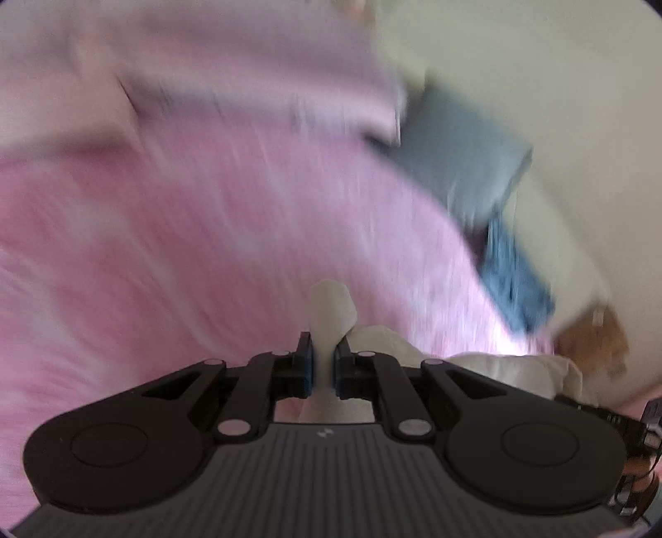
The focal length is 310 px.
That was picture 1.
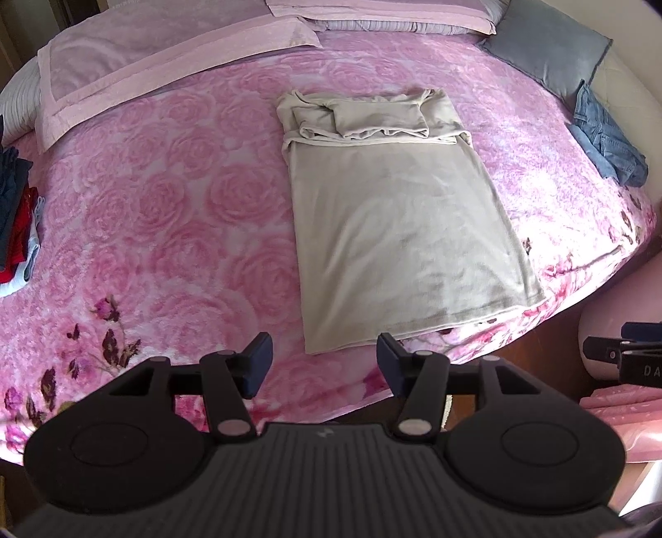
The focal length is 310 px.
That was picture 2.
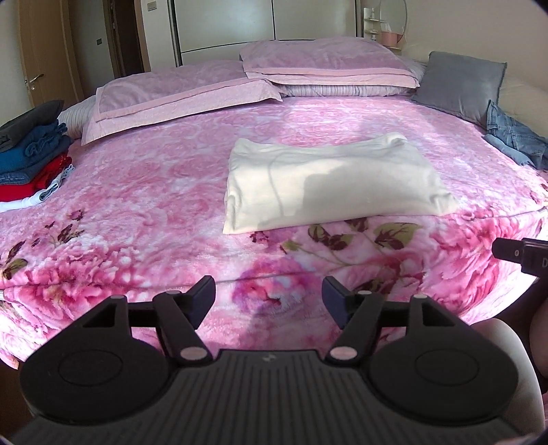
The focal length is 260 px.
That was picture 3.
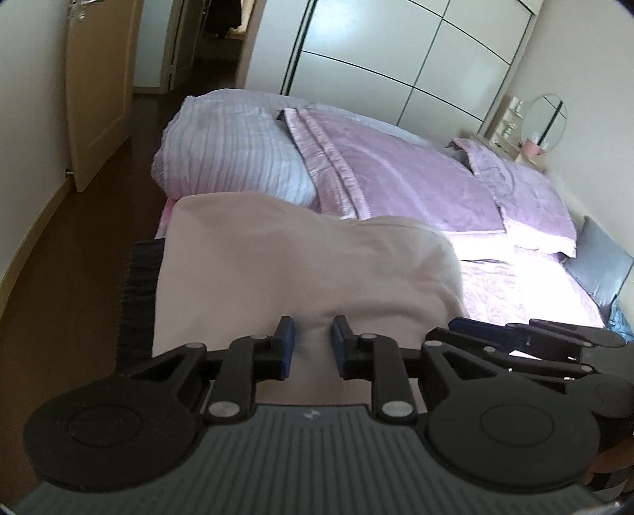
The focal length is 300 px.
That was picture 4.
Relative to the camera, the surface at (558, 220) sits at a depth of 38 in.
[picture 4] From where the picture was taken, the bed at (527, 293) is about 30 in away.
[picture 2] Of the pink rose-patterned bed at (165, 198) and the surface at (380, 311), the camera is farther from the pink rose-patterned bed at (165, 198).
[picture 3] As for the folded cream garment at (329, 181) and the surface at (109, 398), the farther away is the folded cream garment at (329, 181).
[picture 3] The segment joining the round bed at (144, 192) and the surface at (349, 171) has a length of 14 in.
